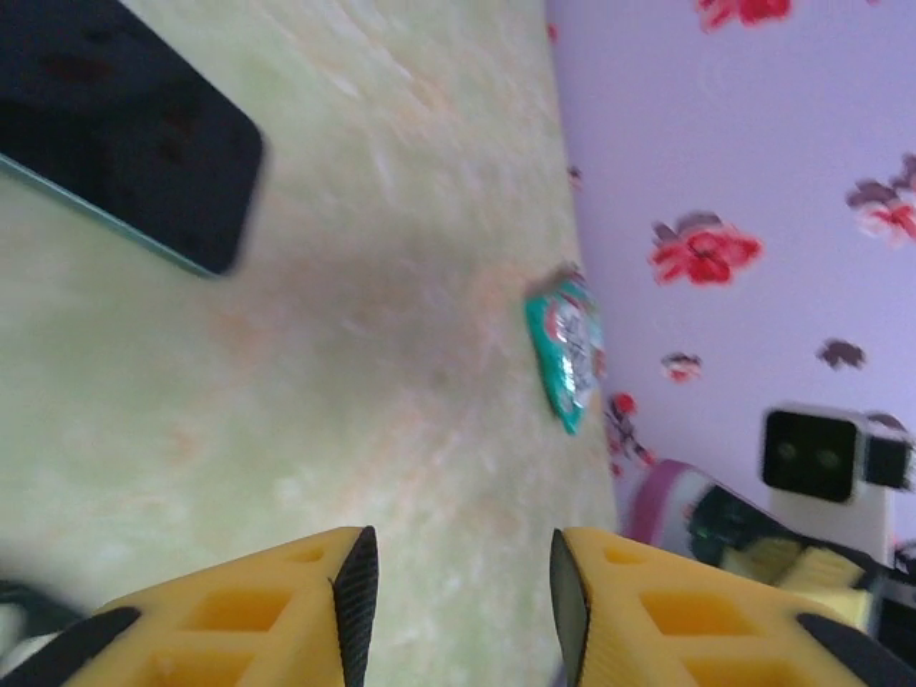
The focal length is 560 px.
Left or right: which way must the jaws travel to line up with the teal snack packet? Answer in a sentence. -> Measured against the claw, the teal snack packet lies right.
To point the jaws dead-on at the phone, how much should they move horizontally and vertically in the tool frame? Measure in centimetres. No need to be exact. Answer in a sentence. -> The horizontal and vertical correction to target the phone is 11cm to the left and 5cm up.
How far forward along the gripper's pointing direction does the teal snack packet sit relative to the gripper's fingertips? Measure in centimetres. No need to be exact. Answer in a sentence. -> The forward offset of the teal snack packet from the gripper's fingertips along the gripper's pointing direction is 38cm.
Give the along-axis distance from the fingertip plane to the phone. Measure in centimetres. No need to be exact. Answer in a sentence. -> Counting only the direction the gripper points, the phone is ahead of the jaw tips by 12cm.
